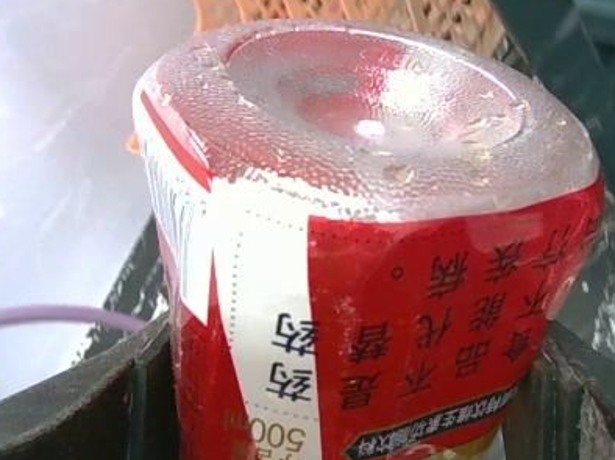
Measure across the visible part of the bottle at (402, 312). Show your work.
True span ≈ 5.8 cm
Opposite edges: (172, 312), (554, 312)
Apparent span = 554 - 172 = 382 px
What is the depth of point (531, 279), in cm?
9.7
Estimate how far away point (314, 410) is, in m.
0.094
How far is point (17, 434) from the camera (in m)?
0.074
